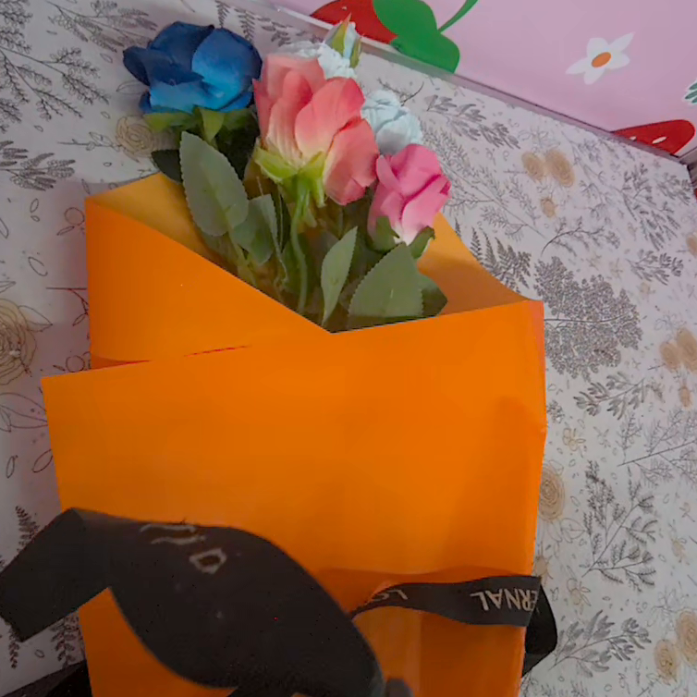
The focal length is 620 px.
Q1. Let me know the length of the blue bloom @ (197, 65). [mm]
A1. About 77 millimetres, I think.

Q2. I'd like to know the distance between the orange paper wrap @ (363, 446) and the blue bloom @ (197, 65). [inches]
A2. Straight line: 8.3 inches.

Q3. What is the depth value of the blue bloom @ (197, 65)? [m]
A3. 0.331 metres, roughly.

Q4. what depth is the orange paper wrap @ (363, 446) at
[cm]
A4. Maybe 33.6 centimetres.

